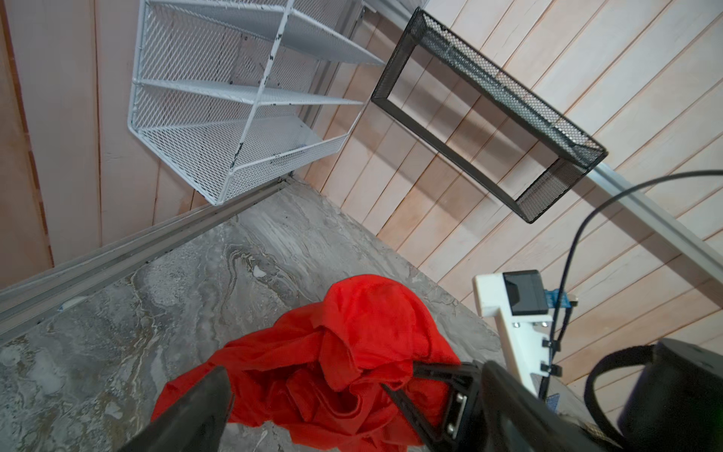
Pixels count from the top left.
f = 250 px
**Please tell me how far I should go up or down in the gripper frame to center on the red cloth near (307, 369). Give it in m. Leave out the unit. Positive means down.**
0.090

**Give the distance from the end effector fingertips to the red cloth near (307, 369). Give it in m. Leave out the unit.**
0.120

